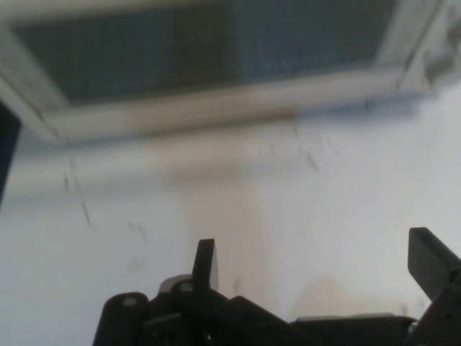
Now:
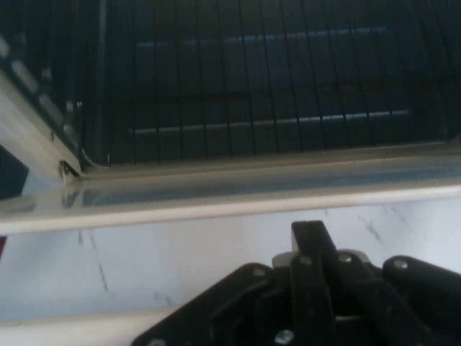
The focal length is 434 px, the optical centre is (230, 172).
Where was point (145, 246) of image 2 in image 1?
[118, 181]
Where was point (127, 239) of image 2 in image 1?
[103, 177]
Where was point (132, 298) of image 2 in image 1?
[109, 222]
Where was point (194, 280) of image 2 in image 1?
[160, 206]
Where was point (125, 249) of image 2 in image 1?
[102, 184]
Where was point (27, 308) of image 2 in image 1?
[22, 234]
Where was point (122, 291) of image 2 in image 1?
[100, 217]
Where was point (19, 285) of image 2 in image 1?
[15, 217]
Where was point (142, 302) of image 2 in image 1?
[117, 225]
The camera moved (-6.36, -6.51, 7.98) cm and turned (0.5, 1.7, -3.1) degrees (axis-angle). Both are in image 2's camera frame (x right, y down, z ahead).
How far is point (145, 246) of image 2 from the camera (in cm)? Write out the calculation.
In image 1: (118, 181)
Lens distortion: small
Corrected for the turn = (118, 181) rotated by (-0.5, -1.7, 3.1) degrees = (104, 178)
Parallax in y = 178 - 246 = -68 px
Pixels from centre = 178 - 172 = 6 px
Depth = (focal length * move down - pixels from centre * move ahead) / parallax = (434 * (-6.51) - 6 * 7.98) / (-68) = (-2825.34 - 47.88) / (-68) = -2873.22 / (-68) = 42.3 cm
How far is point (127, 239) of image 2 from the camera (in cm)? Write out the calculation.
In image 1: (103, 177)
Lens distortion: small
Corrected for the turn = (103, 177) rotated by (-0.5, -1.7, 3.1) degrees = (89, 174)
Parallax in y = 174 - 239 = -65 px
Pixels from centre = 174 - 172 = 2 px
Depth = (focal length * move down - pixels from centre * move ahead) / parallax = (434 * (-6.51) - 2 * 7.98) / (-65) = (-2825.34 - 15.96) / (-65) = -2841.3 / (-65) = 43.7 cm
